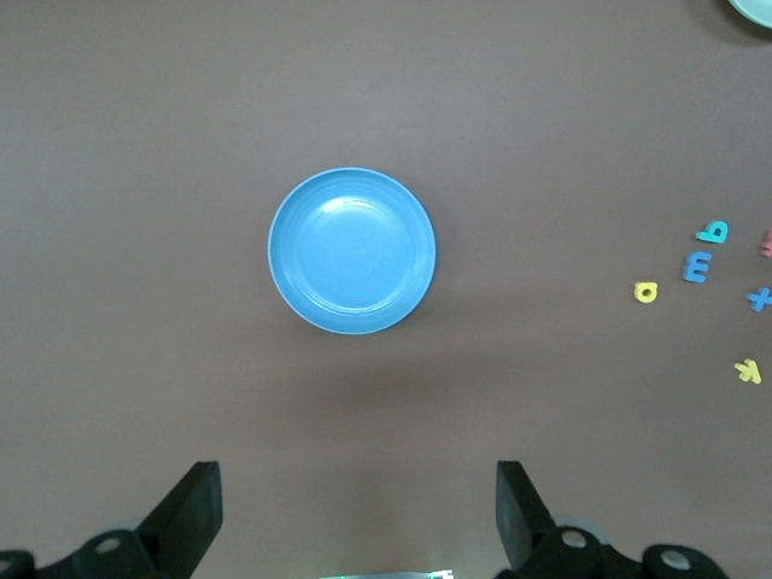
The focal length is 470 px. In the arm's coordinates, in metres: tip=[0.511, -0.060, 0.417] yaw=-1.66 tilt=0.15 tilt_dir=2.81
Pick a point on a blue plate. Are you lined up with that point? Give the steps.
Blue plate: pixel (352, 253)
Going straight down, the gripper lands at: (393, 267)
Gap right in the image ~ -0.049 m
Gap up in the image ~ 0.018 m
Image right, in the arm's axes = (cos(yaw), sin(yaw)) = (cos(-1.66), sin(-1.66)) = (-0.089, -0.996)
Image up, in the arm's axes = (-sin(yaw), cos(yaw)) = (0.996, -0.089)
Move = gap right * image right + gap up * image up = -0.049 * (-0.089, -0.996) + 0.018 * (0.996, -0.089) = (0.022, 0.047) m
New position = tip + move = (0.511, -0.060) + (0.022, 0.047) = (0.533, -0.013) m
Length of the move = sqrt(0.022**2 + 0.047**2) = 0.052 m
Lined up (within 0.02 m)? 0.052 >= 0.02, so no
